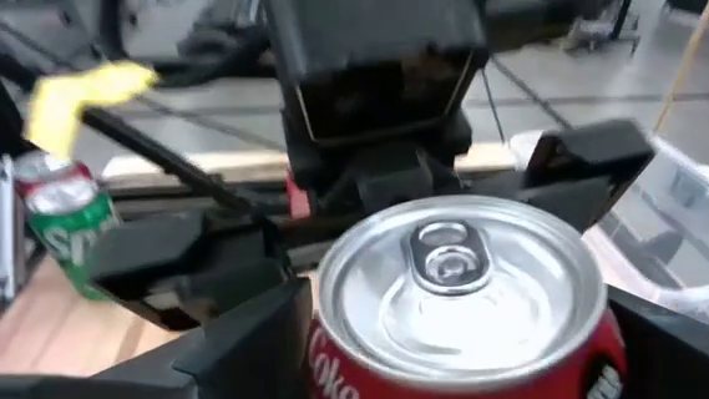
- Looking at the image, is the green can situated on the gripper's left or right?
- left
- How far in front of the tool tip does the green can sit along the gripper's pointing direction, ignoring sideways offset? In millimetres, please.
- 254 mm
